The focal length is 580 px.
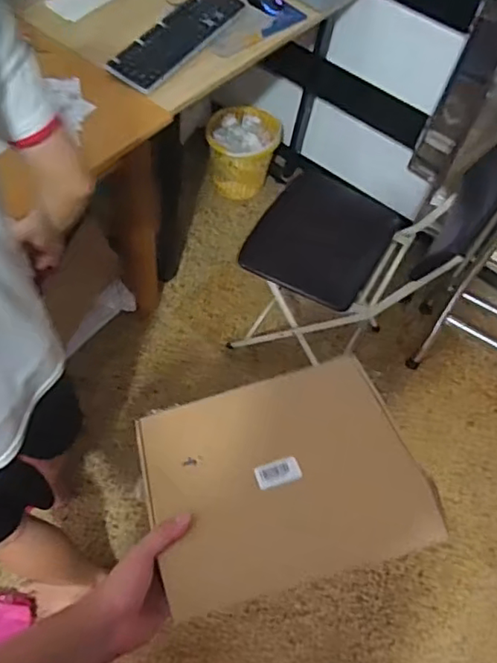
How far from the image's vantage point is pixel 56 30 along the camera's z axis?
136.8 cm

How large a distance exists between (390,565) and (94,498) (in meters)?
0.801

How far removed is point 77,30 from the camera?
1374 millimetres

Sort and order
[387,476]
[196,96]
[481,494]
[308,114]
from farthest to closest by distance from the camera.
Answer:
[308,114], [481,494], [196,96], [387,476]

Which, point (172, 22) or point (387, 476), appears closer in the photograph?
point (387, 476)

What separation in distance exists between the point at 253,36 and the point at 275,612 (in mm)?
1402

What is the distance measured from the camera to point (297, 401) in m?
0.783

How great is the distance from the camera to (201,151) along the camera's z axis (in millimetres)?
2133

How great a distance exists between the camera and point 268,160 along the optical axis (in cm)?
203.4

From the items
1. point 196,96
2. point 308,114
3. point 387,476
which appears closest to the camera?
point 387,476

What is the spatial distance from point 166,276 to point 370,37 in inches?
35.93

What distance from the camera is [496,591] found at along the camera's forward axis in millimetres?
1508

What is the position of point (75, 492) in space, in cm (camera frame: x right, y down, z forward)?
(-46.5, 43.4, 151.6)

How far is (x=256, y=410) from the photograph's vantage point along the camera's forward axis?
776mm

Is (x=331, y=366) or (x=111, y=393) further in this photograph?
(x=111, y=393)

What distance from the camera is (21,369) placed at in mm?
780

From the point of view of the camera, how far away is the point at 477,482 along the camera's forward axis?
1682mm

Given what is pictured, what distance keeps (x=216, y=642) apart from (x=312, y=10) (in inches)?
61.57

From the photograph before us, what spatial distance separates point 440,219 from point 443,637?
1.033m

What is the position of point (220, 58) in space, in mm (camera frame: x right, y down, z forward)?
(-66, -625, 1355)

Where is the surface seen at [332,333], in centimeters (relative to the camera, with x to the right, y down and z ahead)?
(26.3, 0.9, 184.6)

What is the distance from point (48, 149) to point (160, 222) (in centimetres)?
88.9
